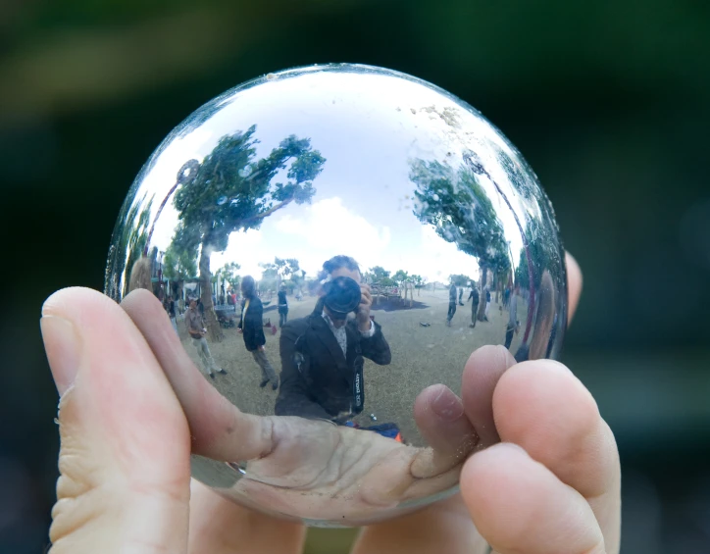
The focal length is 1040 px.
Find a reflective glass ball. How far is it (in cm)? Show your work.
Location: (337, 280)
Edge pixels: (286, 516), (380, 69)
Apparent span = sqrt((380 - 286)**2 + (516 - 69)**2) = 457 px
Actual span ~ 7.5 cm
Distance = focal length * actual span / apparent span = 1040 * 7.5 / 457 = 17.1 cm
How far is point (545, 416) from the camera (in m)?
0.172
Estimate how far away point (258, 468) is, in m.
0.177
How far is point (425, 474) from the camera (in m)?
0.180
